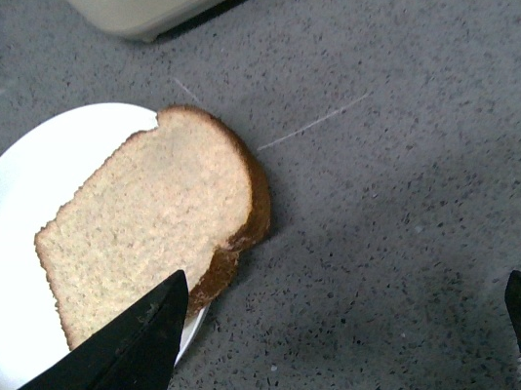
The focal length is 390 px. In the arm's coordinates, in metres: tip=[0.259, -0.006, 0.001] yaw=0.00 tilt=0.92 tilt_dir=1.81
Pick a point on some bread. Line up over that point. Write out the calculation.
Bread: at (177, 199)
Spot straight below the gripper: (378, 306)
Error right in the image ≈ -0.088 m
Error up in the image ≈ 0.048 m
Image right, in the arm's axes = (cos(yaw), sin(yaw)) = (cos(0.00), sin(0.00)) = (1.000, 0.000)
Image up, in the arm's axes = (-sin(yaw), cos(yaw)) = (0.000, 1.000)
Move = error right · image right + error up · image up = -0.088 · (1.000, 0.000) + 0.048 · (0.000, 1.000) = (-0.088, 0.048) m
Target = tip + move = (0.259, -0.006) + (-0.088, 0.048) = (0.171, 0.042) m
Distance to move = √((-0.088)² + 0.048²) = 0.100 m
Lined up to begin with (within 0.02 m)? 0.100 ≥ 0.02, so no
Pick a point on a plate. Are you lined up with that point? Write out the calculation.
Plate: at (45, 167)
Spot straight below the gripper: (378, 306)
Error right in the image ≈ -0.203 m
Error up in the image ≈ 0.086 m
Image right, in the arm's axes = (cos(yaw), sin(yaw)) = (cos(0.00), sin(0.00)) = (1.000, 0.000)
Image up, in the arm's axes = (-sin(yaw), cos(yaw)) = (0.000, 1.000)
Move = error right · image right + error up · image up = -0.203 · (1.000, 0.000) + 0.086 · (0.000, 1.000) = (-0.203, 0.086) m
Target = tip + move = (0.259, -0.006) + (-0.203, 0.086) = (0.056, 0.080) m
Distance to move = √((-0.203)² + 0.086²) = 0.220 m
Lined up (within 0.02 m)? 0.220 ≥ 0.02, so no
